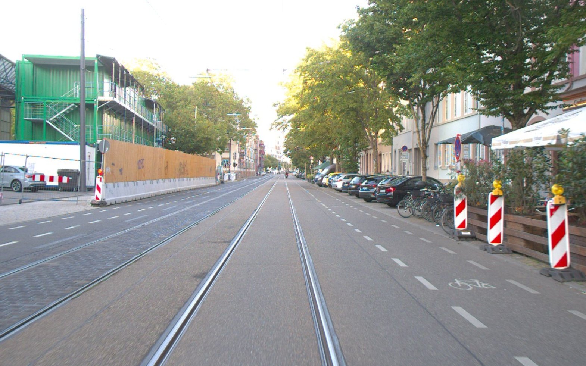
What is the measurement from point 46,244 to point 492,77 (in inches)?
466

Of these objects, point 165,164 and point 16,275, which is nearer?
point 16,275

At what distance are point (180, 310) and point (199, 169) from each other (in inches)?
2110

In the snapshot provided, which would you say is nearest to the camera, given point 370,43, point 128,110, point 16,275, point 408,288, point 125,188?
point 408,288

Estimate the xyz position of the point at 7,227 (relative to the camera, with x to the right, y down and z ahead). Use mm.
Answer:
(-7901, 1176, 16769)

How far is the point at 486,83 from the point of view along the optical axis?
15728 mm

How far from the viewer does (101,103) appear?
4221cm

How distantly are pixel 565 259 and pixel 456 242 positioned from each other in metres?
4.65

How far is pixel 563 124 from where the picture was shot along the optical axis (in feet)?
36.9

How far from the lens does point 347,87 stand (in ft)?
149

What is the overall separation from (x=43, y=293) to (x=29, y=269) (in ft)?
6.36

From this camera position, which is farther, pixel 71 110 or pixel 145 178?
pixel 71 110

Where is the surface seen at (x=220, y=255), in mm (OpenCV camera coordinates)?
(-1348, 1269, 11213)

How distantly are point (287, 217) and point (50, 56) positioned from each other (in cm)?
2732

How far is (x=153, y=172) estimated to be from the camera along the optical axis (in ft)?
126

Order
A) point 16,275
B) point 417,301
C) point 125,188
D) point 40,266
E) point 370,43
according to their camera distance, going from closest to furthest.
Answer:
point 417,301 → point 16,275 → point 40,266 → point 370,43 → point 125,188

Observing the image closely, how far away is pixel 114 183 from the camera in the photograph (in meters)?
29.7

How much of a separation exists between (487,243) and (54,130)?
1442 inches

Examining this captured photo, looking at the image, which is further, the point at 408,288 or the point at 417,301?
the point at 408,288

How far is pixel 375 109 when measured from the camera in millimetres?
42023

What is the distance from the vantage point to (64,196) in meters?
33.5

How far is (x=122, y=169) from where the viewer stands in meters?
31.2

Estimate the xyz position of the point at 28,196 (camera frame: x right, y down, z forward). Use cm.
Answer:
(-1391, 69, 3181)
